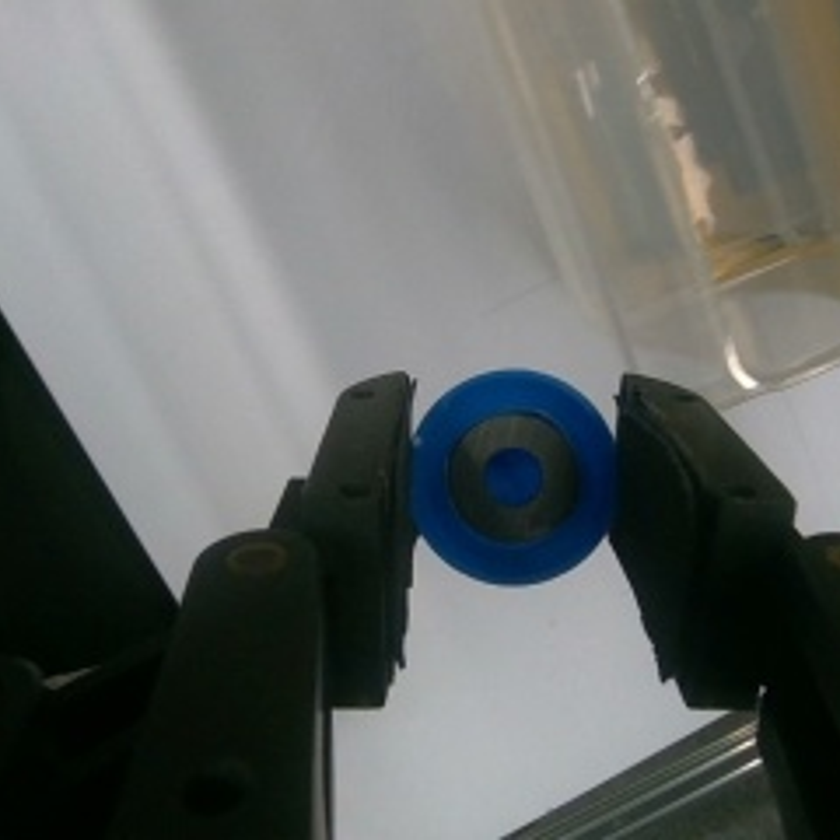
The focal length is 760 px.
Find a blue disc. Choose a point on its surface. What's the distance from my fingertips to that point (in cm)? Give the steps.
Where the fingertips would meet: at (513, 478), depth ≈ 11.2 cm
Blue disc: at (512, 446), depth ≈ 9.0 cm
Ahead = object depth - fingertip depth = 9.0 - 11.2 = -2.2 cm
Right of the fingertips ≈ -0.2 cm
Down from the fingertips ≈ -0.5 cm
Straight-line distance = sqrt(ahead^2 + right^2 + down^2) = sqrt((-2.2)^2 + (-0.2)^2 + (-0.5)^2) = 2.3 cm
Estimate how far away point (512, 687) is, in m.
0.438
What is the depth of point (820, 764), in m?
0.063
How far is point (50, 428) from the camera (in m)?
0.445
